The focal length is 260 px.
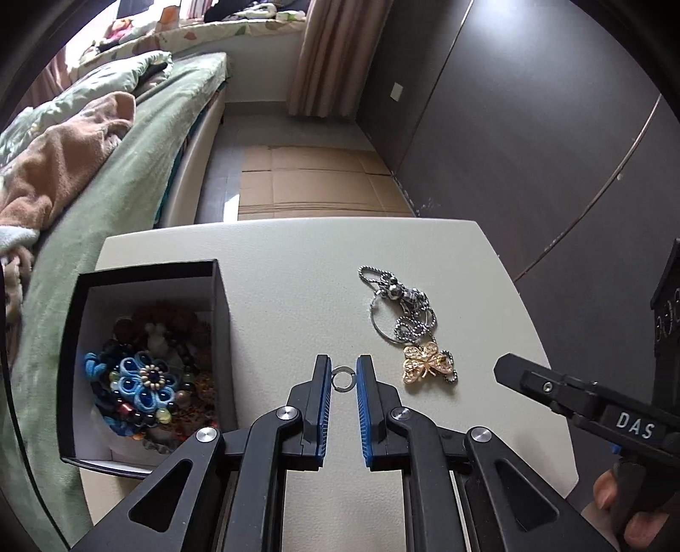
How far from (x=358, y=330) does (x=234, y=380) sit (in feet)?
0.315

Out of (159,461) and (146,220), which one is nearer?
(159,461)

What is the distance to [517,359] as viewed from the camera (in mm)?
120

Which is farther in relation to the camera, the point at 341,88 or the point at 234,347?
the point at 341,88

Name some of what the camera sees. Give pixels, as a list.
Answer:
- open box [219,323]
- small silver ring [343,377]

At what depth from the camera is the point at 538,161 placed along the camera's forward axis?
44.5 centimetres

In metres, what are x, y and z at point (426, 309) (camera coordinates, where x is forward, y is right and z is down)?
(0.213, 0.071, 0.012)

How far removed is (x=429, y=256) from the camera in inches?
9.88

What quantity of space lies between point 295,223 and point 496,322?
0.218 metres

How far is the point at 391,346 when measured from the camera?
19.4 centimetres

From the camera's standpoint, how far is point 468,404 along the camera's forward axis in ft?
0.590

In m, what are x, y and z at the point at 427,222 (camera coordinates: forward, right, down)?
(0.278, 0.096, -0.082)

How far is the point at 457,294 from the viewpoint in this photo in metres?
0.234

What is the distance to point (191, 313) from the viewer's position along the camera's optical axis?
0.151 m

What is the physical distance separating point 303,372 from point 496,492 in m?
0.143

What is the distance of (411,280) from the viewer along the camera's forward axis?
0.231 m

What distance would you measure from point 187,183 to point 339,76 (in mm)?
1113

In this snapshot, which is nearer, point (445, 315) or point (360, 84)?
point (445, 315)
